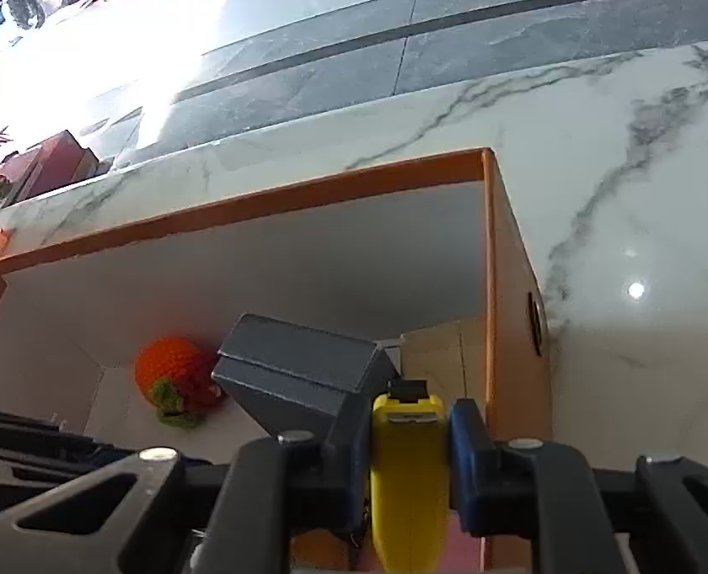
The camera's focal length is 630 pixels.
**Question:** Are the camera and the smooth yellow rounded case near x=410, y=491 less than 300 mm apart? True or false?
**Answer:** true

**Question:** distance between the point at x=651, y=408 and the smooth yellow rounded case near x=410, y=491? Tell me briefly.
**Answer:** About 175 mm apart.

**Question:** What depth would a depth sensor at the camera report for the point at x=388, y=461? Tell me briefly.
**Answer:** 124 mm.

